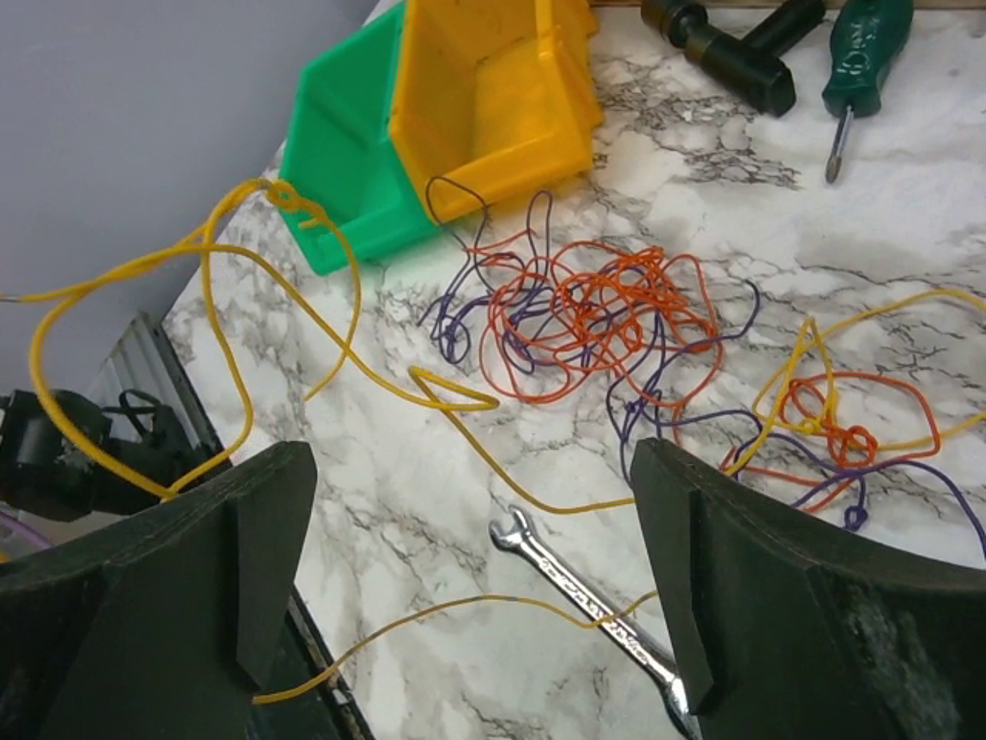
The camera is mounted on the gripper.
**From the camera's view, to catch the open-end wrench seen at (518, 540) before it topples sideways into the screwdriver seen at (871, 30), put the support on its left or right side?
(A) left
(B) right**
B

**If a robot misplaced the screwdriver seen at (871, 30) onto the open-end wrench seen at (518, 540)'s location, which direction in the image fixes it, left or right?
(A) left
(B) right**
B

